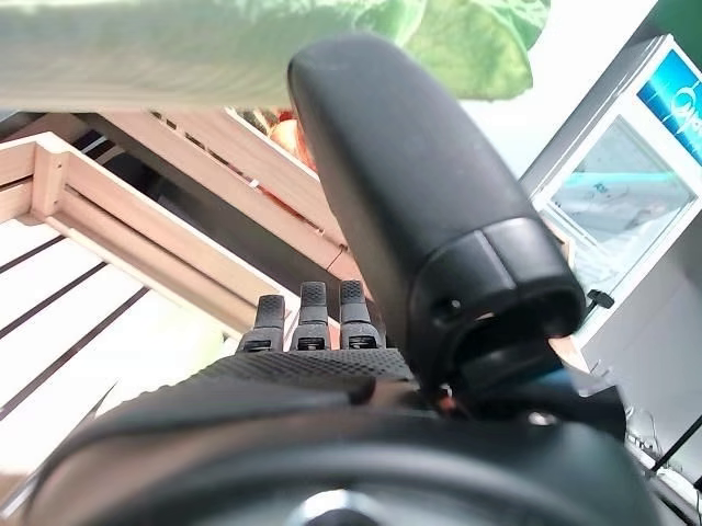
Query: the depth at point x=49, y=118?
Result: It's about 17.4 in away.
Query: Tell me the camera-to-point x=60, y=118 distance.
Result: The camera is 17.9 in from point x=60, y=118.
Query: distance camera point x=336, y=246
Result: 18.2 in from the camera.
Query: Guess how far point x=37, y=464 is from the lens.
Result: Approximately 12.7 in.
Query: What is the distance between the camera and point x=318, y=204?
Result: That's 17.2 in.
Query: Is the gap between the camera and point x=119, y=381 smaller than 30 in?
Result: Yes.
